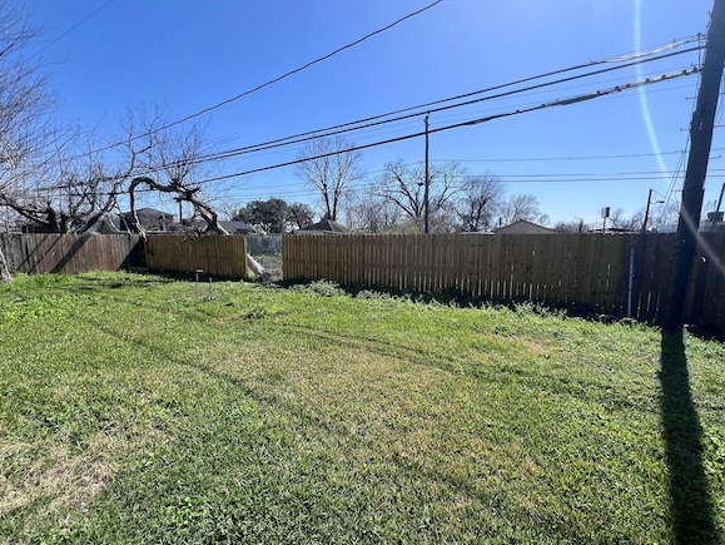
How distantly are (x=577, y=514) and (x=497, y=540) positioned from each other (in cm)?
48

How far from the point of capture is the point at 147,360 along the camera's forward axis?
13.0 feet

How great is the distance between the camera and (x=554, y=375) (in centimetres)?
346

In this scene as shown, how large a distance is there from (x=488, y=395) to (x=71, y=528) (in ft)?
9.41

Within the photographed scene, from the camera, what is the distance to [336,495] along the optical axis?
1.90m

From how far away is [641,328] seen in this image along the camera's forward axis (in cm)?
507

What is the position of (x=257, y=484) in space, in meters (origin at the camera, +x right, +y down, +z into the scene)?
(-0.60, 1.20, 1.99)

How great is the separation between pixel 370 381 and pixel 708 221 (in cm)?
762

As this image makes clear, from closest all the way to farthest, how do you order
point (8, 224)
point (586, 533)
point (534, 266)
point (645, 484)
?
1. point (586, 533)
2. point (645, 484)
3. point (534, 266)
4. point (8, 224)

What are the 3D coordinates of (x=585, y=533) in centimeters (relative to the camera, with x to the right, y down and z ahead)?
(107, 125, 166)

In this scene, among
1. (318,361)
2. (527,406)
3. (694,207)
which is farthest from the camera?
(694,207)

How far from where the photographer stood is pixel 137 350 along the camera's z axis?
4295 mm

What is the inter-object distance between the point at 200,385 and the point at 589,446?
3169mm

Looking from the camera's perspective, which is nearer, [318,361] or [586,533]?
[586,533]

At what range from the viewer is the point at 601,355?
4.00m

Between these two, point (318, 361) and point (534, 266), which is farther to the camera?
point (534, 266)

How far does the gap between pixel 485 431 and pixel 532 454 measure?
0.34 metres

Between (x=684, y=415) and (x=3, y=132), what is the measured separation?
861 centimetres

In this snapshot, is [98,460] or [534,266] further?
[534,266]

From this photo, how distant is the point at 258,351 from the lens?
4244mm

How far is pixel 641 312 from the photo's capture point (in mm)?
5630

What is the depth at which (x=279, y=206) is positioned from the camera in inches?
1879

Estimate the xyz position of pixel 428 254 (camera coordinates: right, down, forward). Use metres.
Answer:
(1.47, -0.37, 7.90)
